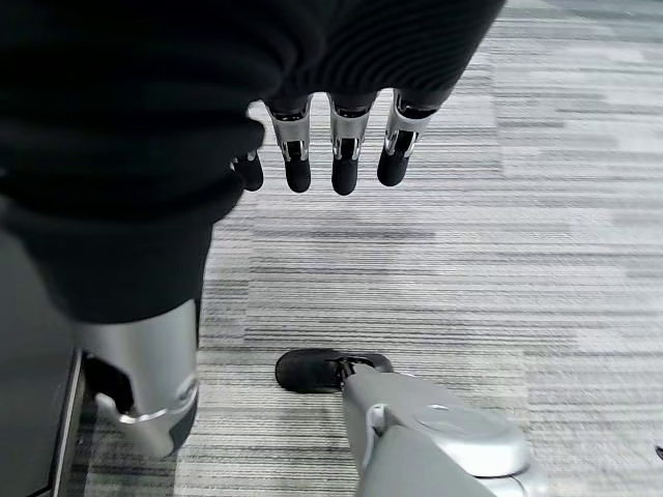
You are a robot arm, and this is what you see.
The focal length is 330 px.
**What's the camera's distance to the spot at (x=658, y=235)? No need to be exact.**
The distance from the camera to the spot at (x=658, y=235) is 58 centimetres.

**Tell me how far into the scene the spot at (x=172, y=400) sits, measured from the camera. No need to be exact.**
From where the picture was taken, the spot at (x=172, y=400) is about 8 centimetres away.

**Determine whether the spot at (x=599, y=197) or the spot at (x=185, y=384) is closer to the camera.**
Between the spot at (x=599, y=197) and the spot at (x=185, y=384), the one closer to the camera is the spot at (x=185, y=384).

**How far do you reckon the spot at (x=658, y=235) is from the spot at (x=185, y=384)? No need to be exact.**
Going straight from the spot at (x=658, y=235) to the spot at (x=185, y=384) covers 82 centimetres.

